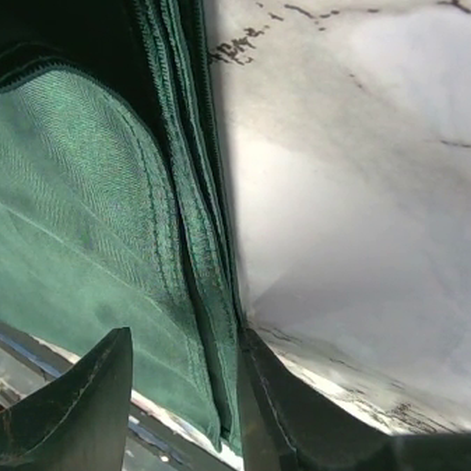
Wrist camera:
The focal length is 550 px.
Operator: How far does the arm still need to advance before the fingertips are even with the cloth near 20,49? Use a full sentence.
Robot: Depth-wise, along the approach, the cloth near 20,49 lies in front of the fingers by 1.3 cm.
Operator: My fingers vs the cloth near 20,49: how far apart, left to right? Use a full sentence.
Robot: Measured left/right from the fingertips, the cloth near 20,49 sits 2.7 cm to the left.
